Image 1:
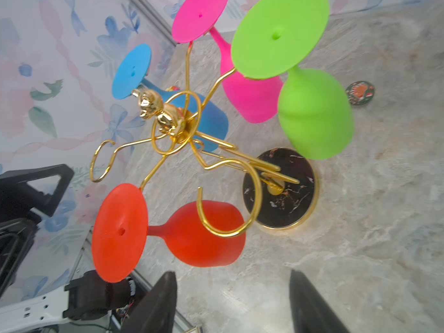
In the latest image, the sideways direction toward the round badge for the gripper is right.
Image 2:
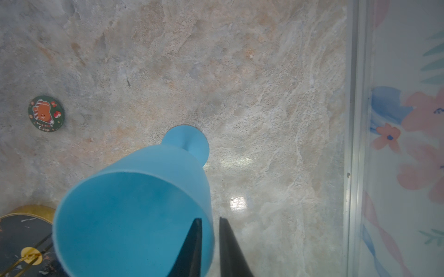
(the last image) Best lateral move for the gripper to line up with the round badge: left.
